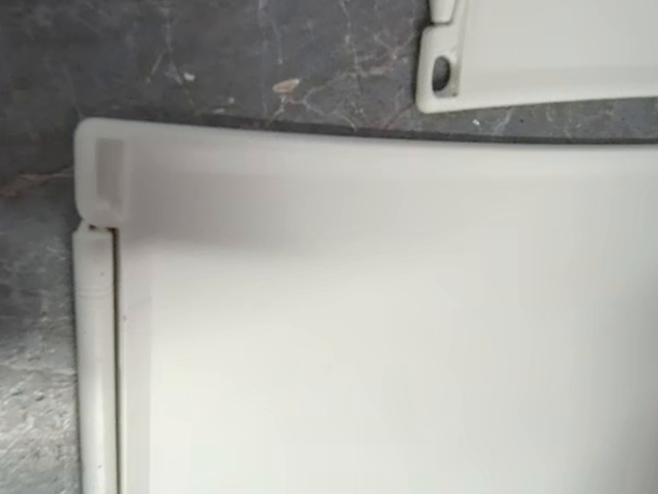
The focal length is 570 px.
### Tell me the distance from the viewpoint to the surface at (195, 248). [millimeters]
132

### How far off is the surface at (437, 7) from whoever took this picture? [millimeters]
148

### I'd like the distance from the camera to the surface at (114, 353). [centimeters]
12.7

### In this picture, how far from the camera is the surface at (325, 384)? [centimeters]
16.2

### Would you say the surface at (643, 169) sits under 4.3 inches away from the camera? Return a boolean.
False

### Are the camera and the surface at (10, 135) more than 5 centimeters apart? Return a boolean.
True

